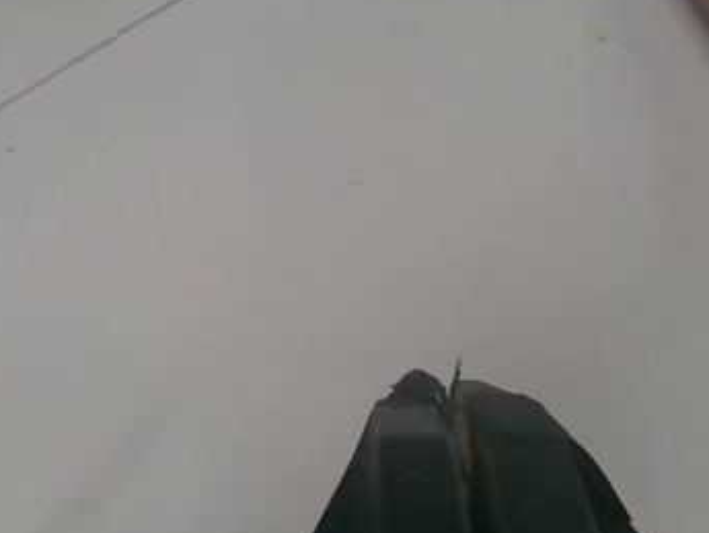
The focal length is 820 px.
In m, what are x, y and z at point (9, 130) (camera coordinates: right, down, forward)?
(-0.093, -0.036, 0.225)

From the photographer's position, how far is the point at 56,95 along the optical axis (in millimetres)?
236

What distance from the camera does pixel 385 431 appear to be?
0.08 metres

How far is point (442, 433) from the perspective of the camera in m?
0.08

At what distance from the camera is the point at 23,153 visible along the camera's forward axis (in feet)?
0.71

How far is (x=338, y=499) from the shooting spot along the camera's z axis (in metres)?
0.07

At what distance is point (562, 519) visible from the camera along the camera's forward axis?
6.5cm

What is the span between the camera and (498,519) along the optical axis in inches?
2.55

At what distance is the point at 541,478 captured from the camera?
0.07 meters

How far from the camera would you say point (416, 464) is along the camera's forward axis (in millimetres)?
72
